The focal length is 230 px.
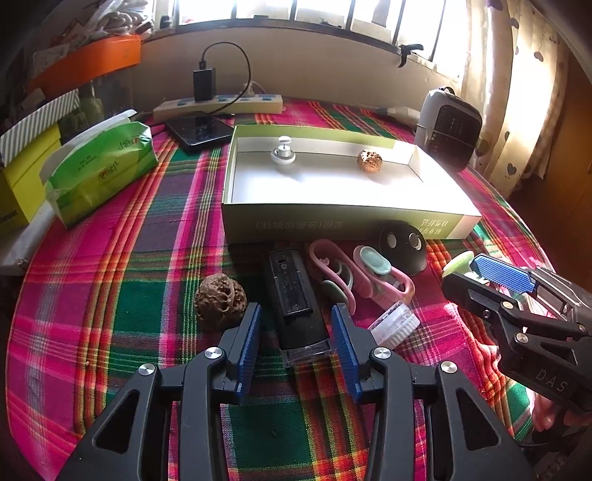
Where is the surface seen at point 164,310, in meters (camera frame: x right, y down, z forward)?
(-0.078, 0.035, 0.117)

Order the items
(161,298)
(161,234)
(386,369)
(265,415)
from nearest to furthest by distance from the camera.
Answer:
(386,369), (265,415), (161,298), (161,234)

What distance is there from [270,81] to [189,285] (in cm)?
52.2

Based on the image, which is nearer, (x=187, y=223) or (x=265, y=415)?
(x=265, y=415)

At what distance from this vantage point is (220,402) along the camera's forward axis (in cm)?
6.4

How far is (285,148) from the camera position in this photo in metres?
0.21

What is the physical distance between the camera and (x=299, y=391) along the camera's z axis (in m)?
0.10

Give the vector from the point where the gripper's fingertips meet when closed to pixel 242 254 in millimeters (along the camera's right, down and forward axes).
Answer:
(-35, -33, 19)

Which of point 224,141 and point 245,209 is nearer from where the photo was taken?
point 245,209

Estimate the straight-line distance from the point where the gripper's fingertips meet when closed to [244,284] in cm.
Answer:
3.5

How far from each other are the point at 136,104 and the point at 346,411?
658 millimetres

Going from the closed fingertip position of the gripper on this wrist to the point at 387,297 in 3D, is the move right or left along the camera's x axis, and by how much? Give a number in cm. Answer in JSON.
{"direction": "right", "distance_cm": 5.4}

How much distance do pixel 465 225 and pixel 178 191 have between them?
27.6 centimetres

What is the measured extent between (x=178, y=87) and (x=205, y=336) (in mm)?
555

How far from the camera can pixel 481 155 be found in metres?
0.38

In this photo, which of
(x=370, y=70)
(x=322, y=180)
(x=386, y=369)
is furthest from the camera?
(x=370, y=70)

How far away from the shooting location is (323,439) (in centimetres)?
8.3

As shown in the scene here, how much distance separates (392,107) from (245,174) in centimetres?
55.0

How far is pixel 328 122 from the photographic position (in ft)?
1.20

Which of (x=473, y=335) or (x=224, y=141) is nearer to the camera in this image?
(x=473, y=335)

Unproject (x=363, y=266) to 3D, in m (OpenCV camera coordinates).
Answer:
(0.041, 0.009, 0.132)

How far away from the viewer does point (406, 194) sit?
0.745 feet

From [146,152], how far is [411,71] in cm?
65.9

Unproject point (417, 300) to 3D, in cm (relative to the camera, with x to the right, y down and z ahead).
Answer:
(8.6, 3.4, 14.3)

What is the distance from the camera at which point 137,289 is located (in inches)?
4.79

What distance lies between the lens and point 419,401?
9.7cm

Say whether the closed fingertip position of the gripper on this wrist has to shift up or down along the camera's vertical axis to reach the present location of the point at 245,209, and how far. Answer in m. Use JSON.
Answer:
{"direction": "up", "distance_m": 0.059}
